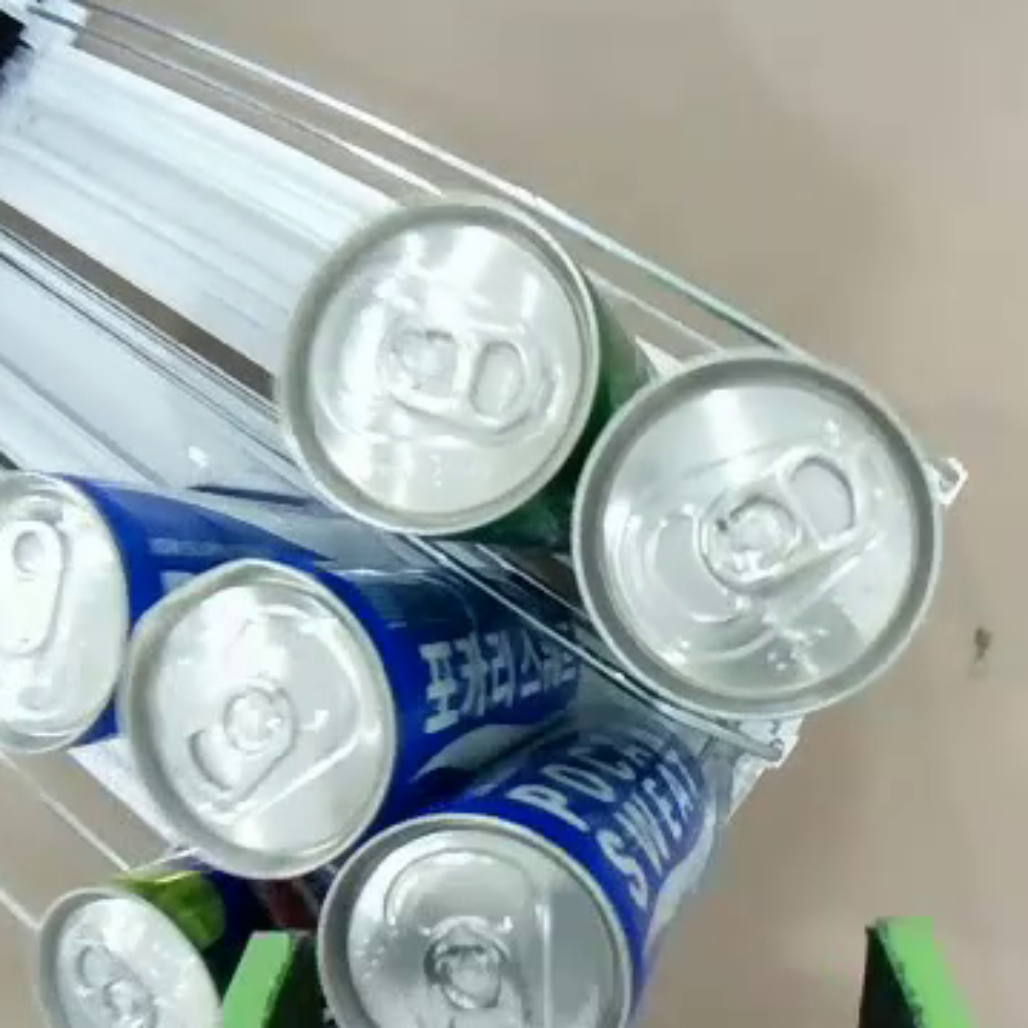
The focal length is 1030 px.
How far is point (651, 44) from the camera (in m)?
0.279
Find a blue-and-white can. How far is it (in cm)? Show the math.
Location: (491, 932)
Opposite edges: (380, 834), (648, 964)
Apparent size = √((648 − 380)² + (964 − 834)²) = 298 px
Real size ≈ 4.7 cm
Distance from the camera = focal length × real size / apparent size = 1030 × 4.7 / 298 = 16.2 cm
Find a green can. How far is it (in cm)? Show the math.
Location: (453, 376)
Opposite edges: (381, 524), (535, 221)
Apparent size = √((535 − 381)² + (524 − 221)²) = 340 px
Real size ≈ 5.2 cm
Distance from the camera = focal length × real size / apparent size = 1030 × 5.2 / 340 = 15.8 cm
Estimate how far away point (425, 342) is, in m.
0.152
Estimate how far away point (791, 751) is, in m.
0.284
